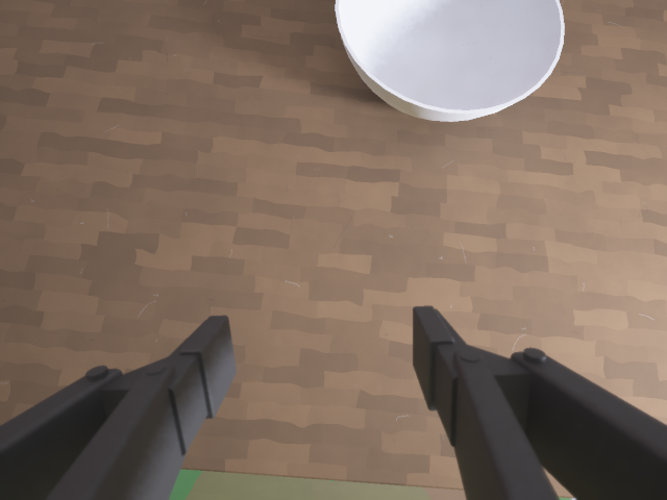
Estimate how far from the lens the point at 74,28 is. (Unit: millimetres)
Roughly 336 mm
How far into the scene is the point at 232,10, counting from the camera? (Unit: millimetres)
Roughly 350 mm
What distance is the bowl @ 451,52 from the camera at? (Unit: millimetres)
Roughly 349 mm
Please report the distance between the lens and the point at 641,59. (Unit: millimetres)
Roughly 364 mm
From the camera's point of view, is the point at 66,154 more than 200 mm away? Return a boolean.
True
